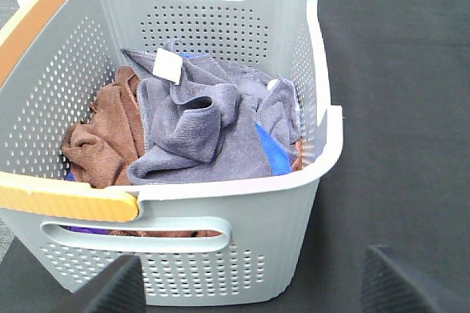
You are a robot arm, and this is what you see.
1. Determine if the end effector, advanced 0.1 metres along its pointing direction, would still be short of the grey-lavender towel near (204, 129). True or false?
true
2. What's the lateral misalignment of the blue cloth near (271, 147) relative to the jaws?
0.028 metres right
3. how far sideways is the brown cloth near (102, 136) from the tool tip
0.151 metres left
4. Please estimate the fingertips' distance from the orange handle.
0.144 metres
5. Sideways adjustment for the grey-lavender towel?
0.038 metres left
6. does the grey perforated basket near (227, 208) fall within 0.09 metres of gripper tips
True or false?
false
